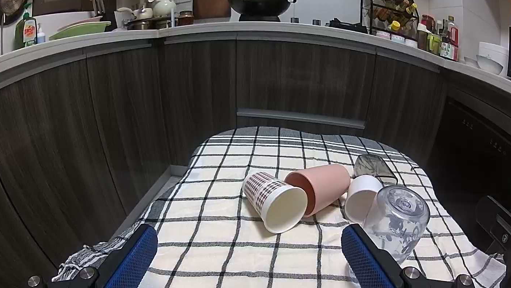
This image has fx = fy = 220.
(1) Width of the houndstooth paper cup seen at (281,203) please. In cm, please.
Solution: 6.3 cm or so.
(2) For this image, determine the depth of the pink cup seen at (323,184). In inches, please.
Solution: Somewhere near 12.8 in.
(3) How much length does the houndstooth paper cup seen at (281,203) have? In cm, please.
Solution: 9.8 cm.
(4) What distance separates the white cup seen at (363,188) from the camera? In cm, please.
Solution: Somewhere near 30.7 cm.
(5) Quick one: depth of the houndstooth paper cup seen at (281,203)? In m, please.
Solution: Estimated at 0.300 m.
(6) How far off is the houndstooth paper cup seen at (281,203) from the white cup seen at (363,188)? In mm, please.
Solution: I get 132 mm.
